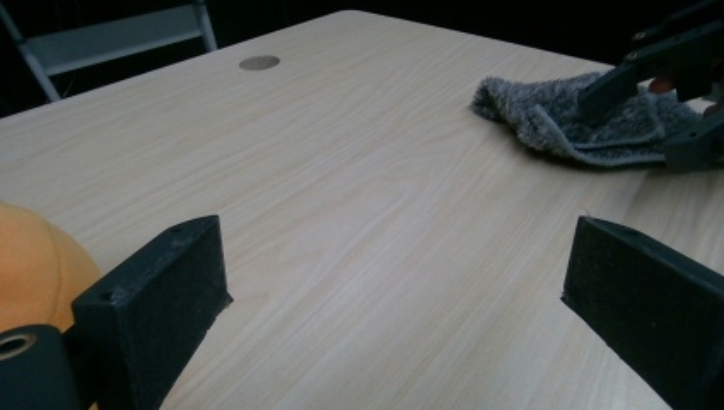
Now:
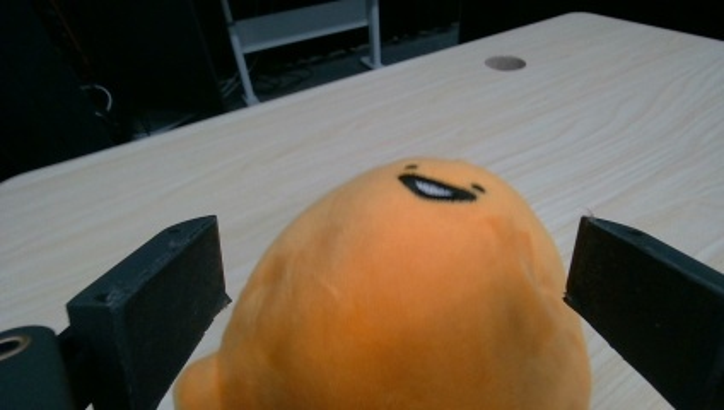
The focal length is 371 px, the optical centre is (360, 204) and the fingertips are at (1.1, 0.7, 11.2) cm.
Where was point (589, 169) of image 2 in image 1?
[297, 160]
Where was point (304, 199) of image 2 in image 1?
out of view
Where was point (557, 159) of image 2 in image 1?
[270, 154]
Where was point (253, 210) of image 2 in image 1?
out of view
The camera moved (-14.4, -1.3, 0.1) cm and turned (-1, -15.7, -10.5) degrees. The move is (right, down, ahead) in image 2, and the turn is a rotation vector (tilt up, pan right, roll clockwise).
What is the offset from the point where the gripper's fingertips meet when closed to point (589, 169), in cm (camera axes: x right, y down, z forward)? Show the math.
Match in image 1: (297, 160)
Lens distortion: small
Without the rotation = (297, 160) rotated by (1, 15.7, 10.5) degrees = (408, 152)
Parallax in x = 408 − 589 = -181 px
Pixels from centre = 408 − 360 = 48 px
Depth = (focal length × move right − pixels from centre × move ahead) ÷ parallax = (371 × (-14.4) − 48 × 0.1) ÷ (-181) = (-5342.4 − 4.8) ÷ (-181) = -5347.2 ÷ (-181) = 29.5 cm
Right of the camera ≈ 18.4 cm
Down from the camera ≈ -2.8 cm
From the fingertips = (right, down, depth) − fingertips = (18.4, -2.8, 29.5) − (1.1, 0.7, 11.2) = (17.3, -3.5, 18.3) cm
Would closing now pinch that exact spot? no
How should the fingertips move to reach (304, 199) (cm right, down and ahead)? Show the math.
Match in image 1: out of view, so can't triangulate
Depth ≈ 29.3 cm
Right of the camera = (x − centre x) × depth ÷ focal length = (304 − 360) × 29.3 ÷ 371 = -4.4 cm
Down from the camera = (y − centre y) × depth ÷ focal length = (199 − 204) × 29.3 ÷ 371 = -0.4 cm
From the fingertips = (right, down, depth) − fingertips = (-4.4, -0.4, 29.3) − (1.1, 0.7, 11.2) = (-5.5, -1.1, 18.1) cm
Would closing now pinch that exact spot? no
